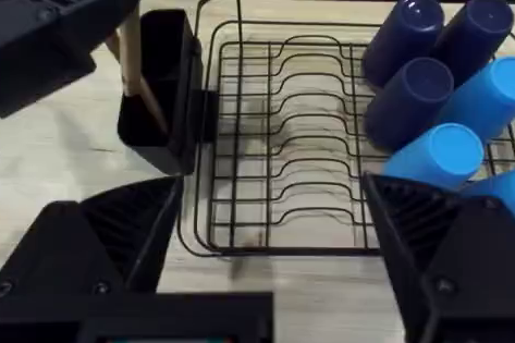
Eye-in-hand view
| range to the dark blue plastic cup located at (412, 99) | 15.4 in. |
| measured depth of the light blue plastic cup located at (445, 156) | 14.3 in. |
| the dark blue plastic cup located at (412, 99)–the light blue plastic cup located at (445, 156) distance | 2.5 in. |
